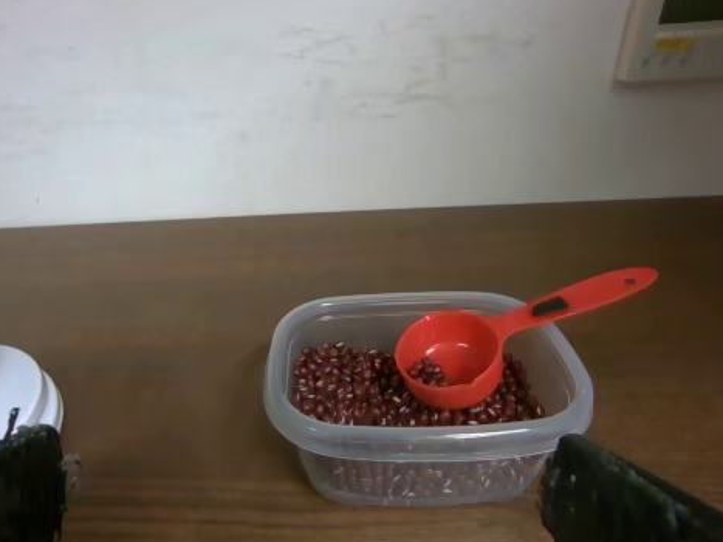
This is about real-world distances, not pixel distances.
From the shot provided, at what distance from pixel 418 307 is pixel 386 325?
0.077ft

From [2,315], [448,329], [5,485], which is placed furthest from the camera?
[2,315]

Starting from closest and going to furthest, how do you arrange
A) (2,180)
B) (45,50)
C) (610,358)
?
(610,358) → (45,50) → (2,180)

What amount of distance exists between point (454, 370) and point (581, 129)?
1.345 ft

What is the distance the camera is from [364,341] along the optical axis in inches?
12.69

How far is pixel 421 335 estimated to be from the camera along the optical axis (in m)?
0.315

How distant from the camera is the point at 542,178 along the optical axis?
623 mm

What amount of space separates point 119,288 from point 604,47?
556 mm

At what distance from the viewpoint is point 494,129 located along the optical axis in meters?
0.587

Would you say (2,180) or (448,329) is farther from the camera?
(2,180)

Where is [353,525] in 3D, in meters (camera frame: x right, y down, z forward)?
(-0.005, 0.134, 0.265)

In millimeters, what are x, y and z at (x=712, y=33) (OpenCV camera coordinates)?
(355, -242, 545)

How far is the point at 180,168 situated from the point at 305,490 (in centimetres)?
42.9

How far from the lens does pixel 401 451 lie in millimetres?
228

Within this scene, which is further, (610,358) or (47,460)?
(610,358)

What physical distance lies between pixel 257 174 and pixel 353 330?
334 mm

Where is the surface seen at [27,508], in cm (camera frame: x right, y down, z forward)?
(-5.5, 3.9, 7.7)

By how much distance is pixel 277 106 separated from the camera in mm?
555

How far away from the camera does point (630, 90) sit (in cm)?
57.7

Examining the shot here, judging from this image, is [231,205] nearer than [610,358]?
No

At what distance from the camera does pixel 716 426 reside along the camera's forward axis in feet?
1.083

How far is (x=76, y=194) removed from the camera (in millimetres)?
585

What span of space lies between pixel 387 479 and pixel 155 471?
0.468 feet
